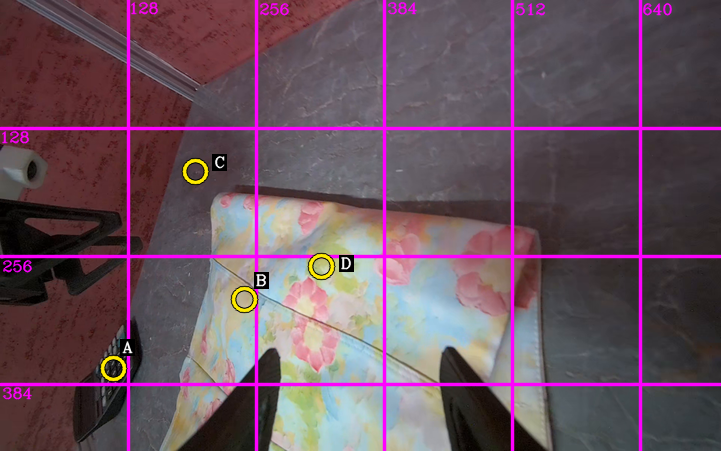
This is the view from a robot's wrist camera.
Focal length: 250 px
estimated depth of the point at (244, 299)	0.256 m
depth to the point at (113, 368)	0.453 m
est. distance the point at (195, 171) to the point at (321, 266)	0.424 m
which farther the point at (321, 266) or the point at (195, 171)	The point at (195, 171)
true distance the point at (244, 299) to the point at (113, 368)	0.416 m
